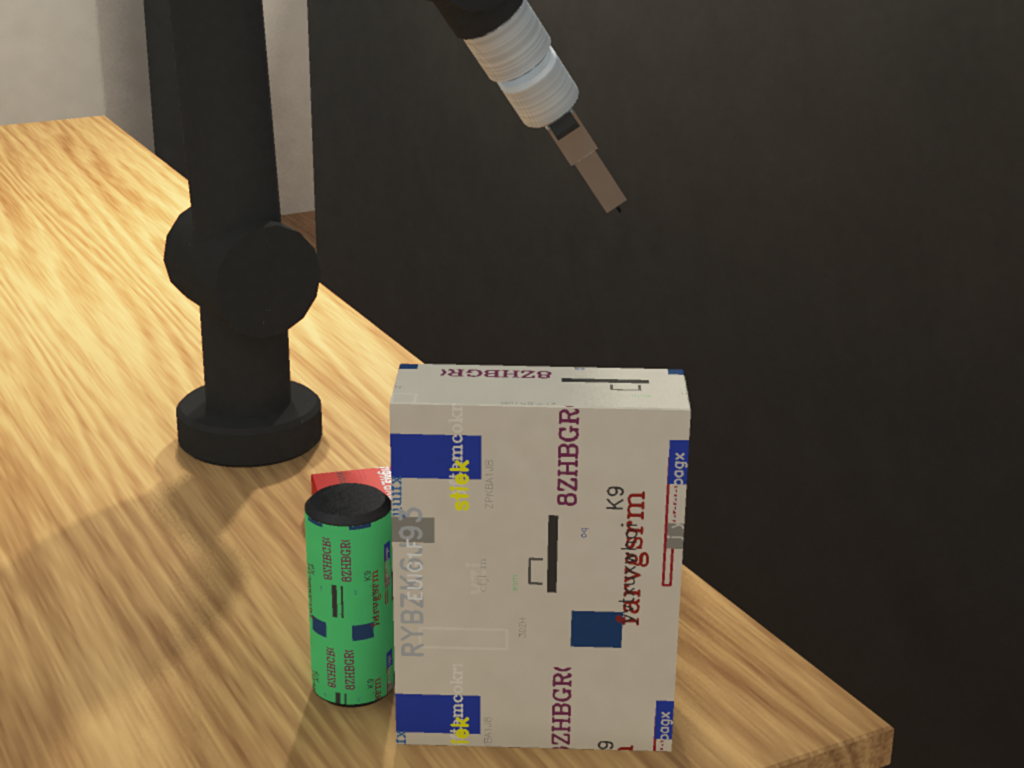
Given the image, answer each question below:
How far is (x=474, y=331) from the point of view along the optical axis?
2.258 meters

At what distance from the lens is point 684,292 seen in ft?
5.776

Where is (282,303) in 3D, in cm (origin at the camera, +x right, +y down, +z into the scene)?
(-18.5, -6.5, 129.8)

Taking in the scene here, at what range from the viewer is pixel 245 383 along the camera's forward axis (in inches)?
52.16

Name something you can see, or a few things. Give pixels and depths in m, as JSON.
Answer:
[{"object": "can", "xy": [350, 593], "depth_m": 0.972}]

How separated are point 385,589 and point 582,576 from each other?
0.134 metres

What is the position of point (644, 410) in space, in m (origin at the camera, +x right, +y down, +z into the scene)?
(0.073, 0.015, 0.883)

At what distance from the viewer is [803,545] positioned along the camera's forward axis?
5.390 feet

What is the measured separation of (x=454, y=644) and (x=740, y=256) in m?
0.812

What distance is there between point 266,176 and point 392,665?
446 millimetres

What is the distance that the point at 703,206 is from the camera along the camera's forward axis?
1.699 meters

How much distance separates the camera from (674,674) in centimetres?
94.6

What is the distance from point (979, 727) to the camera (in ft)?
4.755

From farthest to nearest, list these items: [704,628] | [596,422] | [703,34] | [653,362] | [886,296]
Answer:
[653,362] > [703,34] > [886,296] > [704,628] > [596,422]

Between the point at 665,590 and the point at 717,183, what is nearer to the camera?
the point at 665,590

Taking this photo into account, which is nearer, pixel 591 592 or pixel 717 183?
pixel 591 592

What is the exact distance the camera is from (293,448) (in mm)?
1337

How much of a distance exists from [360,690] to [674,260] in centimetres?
87.8
